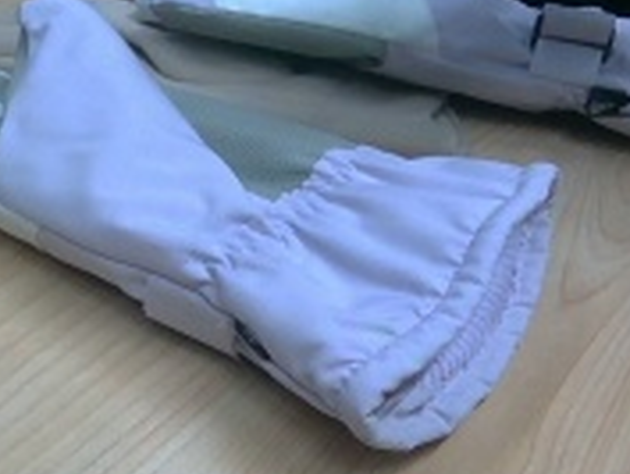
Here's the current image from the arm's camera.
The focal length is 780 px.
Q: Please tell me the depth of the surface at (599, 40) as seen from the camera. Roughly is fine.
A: 32cm
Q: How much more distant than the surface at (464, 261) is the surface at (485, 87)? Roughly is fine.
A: 14cm
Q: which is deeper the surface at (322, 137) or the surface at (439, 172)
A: The surface at (322, 137)
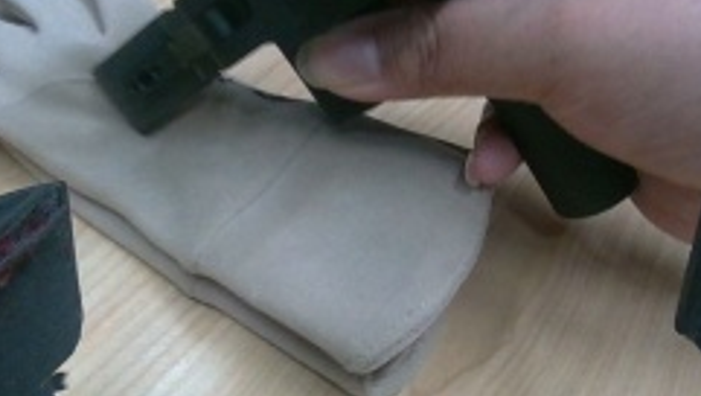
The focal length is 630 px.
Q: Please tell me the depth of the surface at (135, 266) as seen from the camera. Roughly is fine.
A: 18cm
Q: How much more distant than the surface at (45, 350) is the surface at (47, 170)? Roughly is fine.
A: 12cm
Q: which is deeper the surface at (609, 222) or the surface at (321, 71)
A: The surface at (609, 222)
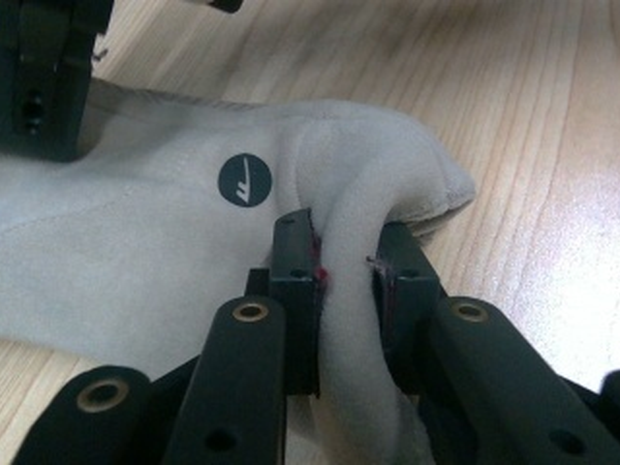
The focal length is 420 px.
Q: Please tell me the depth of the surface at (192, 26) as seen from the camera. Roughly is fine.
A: 18cm
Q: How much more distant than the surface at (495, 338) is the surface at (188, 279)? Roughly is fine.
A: 4cm
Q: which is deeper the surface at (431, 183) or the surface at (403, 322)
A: The surface at (431, 183)
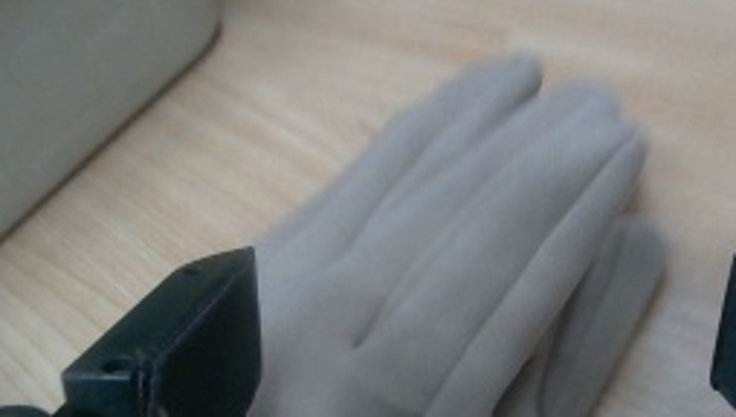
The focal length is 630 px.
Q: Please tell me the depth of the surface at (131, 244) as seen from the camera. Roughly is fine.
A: 23cm
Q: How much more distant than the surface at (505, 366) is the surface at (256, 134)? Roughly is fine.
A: 13cm
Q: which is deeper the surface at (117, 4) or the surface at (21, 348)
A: The surface at (117, 4)
